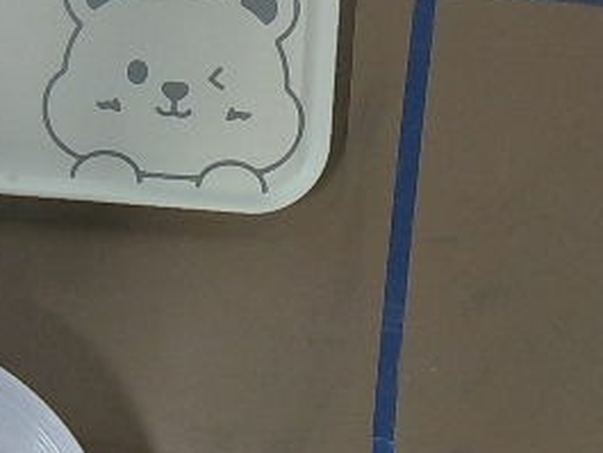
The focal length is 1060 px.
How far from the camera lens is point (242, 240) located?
0.485 m

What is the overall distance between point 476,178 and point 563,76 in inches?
2.44

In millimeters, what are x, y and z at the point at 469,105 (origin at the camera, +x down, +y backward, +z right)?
(-55, -488, 77)

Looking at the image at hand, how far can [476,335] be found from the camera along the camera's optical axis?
0.480 meters

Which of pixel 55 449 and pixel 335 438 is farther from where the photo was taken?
pixel 335 438

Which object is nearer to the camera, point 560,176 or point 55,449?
point 55,449

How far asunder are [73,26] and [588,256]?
0.255 m

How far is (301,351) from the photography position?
481 mm

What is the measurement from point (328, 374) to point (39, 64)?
0.622 feet

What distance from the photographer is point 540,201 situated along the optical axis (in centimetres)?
48.4

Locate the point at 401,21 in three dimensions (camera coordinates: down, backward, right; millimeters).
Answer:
(-93, -491, 46)

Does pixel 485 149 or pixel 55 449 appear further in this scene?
pixel 485 149

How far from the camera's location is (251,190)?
1.589 ft

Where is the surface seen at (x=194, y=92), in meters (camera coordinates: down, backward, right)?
(-0.060, -0.488, -0.048)

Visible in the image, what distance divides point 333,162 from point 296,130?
22 mm

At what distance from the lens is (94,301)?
0.484m

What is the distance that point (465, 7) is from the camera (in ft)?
1.610

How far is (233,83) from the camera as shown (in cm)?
48.8

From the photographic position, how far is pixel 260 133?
0.486 m

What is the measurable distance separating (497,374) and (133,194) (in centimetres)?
18.4

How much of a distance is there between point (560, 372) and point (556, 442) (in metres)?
0.033
